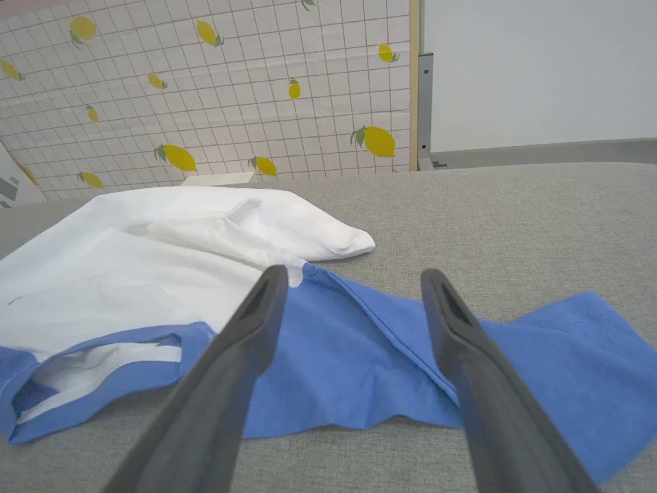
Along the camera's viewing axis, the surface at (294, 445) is 194 millimetres out.
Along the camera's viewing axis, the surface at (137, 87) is 896 millimetres out.
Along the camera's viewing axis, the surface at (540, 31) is 840 millimetres out.
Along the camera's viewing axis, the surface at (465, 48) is 889 millimetres out.
